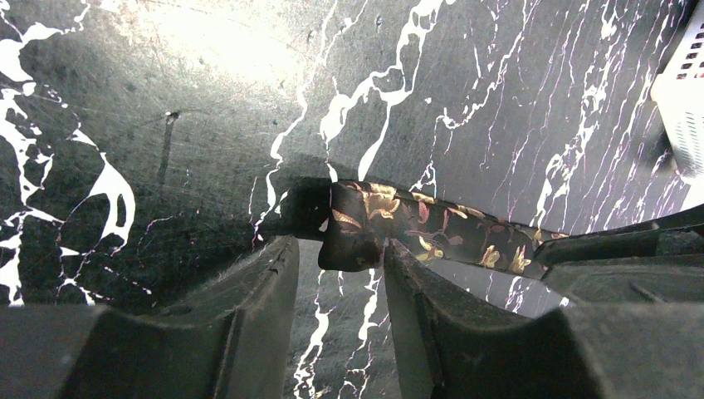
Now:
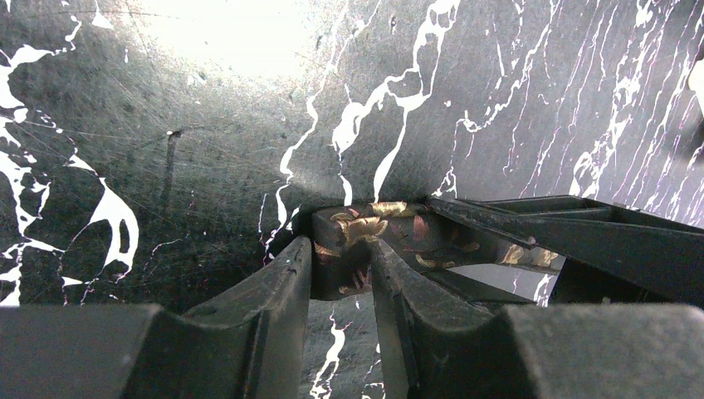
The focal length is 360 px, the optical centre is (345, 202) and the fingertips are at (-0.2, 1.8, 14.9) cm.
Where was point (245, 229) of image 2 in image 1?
[236, 209]
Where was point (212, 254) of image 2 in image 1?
[204, 233]
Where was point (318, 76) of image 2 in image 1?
[308, 67]
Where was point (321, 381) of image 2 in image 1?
[305, 365]
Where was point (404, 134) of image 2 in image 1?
[387, 127]
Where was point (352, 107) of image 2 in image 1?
[339, 99]
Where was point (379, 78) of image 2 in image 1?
[365, 73]
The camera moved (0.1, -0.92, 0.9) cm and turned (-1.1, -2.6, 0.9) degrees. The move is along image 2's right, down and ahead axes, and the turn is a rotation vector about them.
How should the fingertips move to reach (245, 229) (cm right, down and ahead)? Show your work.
Match in image 1: (236, 209)
Lens distortion: small
Without the rotation = (236, 209) rotated by (1.1, 2.6, -0.9) degrees = (254, 204)
Parallax in y = 204 - 229 = -25 px
Pixels from centre = 204 - 202 = 2 px
Depth = (focal length × move down - pixels from centre × move ahead) / parallax = (360 × (-0.92) - 2 × 0.9) / (-25) = (-331.2 - 1.8) / (-25) = -333 / (-25) = 13.3 cm
Right of the camera = (x - centre x) × depth / focal length = (245 - 345) × 13.3 / 360 = -3.7 cm
Down from the camera = (y - centre y) × depth / focal length = (229 - 202) × 13.3 / 360 = 1.0 cm
From the fingertips = (right, down, depth) - fingertips = (-3.7, 1.0, 13.3) - (-0.2, 1.8, 14.9) = (-3.5, -0.8, -1.6) cm
Between the fingers? maybe
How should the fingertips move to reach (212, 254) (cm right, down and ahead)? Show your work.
Match in image 1: (204, 233)
Lens distortion: small
Without the rotation = (204, 233) rotated by (1.1, 2.6, -0.9) degrees = (223, 228)
Parallax in y = 228 - 254 = -26 px
Pixels from centre = 228 - 202 = 26 px
Depth = (focal length × move down - pixels from centre × move ahead) / parallax = (360 × (-0.92) - 26 × 0.9) / (-26) = (-331.2 - 23.4) / (-26) = -354.6 / (-26) = 13.6 cm
Right of the camera = (x - centre x) × depth / focal length = (212 - 345) × 13.6 / 360 = -5.0 cm
Down from the camera = (y - centre y) × depth / focal length = (254 - 202) × 13.6 / 360 = 2.0 cm
From the fingertips = (right, down, depth) - fingertips = (-5.0, 2.0, 13.6) - (-0.2, 1.8, 14.9) = (-4.8, 0.2, -1.3) cm
Between the fingers? maybe
